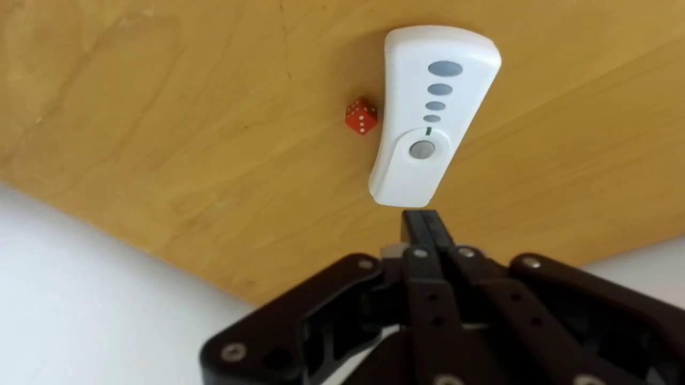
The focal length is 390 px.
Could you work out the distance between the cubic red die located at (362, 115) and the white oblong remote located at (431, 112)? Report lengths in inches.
About 1.8 in.
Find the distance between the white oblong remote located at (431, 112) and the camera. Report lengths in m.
I'd estimate 0.219 m.
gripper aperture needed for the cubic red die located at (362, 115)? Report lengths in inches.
0.8 in or so.
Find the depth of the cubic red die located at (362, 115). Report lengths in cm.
24.5 cm or so.
